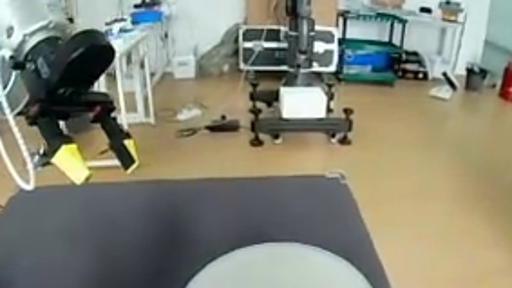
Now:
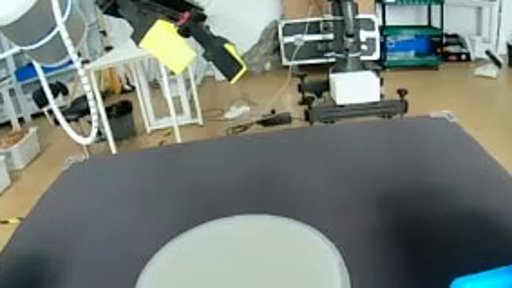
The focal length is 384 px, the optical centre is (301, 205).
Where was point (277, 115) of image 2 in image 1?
[227, 121]
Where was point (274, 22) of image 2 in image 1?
[235, 26]
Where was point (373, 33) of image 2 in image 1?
[332, 45]
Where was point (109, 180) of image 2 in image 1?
[48, 212]
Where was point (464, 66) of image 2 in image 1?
[419, 84]
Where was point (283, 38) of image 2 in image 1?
[242, 43]
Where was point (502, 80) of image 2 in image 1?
[455, 103]
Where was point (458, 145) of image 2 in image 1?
[337, 209]
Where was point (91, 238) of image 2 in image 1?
[29, 269]
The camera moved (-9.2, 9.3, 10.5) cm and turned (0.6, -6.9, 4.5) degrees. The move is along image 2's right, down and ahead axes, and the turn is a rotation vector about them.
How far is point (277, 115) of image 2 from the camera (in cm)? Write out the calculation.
In image 1: (227, 121)
Lens distortion: small
Without the rotation = (227, 121) rotated by (-0.6, 6.9, -4.5) degrees = (268, 131)
Shift in y = 131 - 115 = 16 px
Pixels from centre = 131 - 205 = -74 px
Depth = (focal length * move down - pixels from centre * move ahead) / shift = (384 * 9.3 - (-74) * 10.5) / 16 = (3571.2 - (-777)) / 16 = 4348.2 / 16 = 271.8 cm
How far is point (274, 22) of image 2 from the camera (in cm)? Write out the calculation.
In image 1: (235, 26)
Lens distortion: too large to triangulate
Depth by eye ~ 382.8 cm
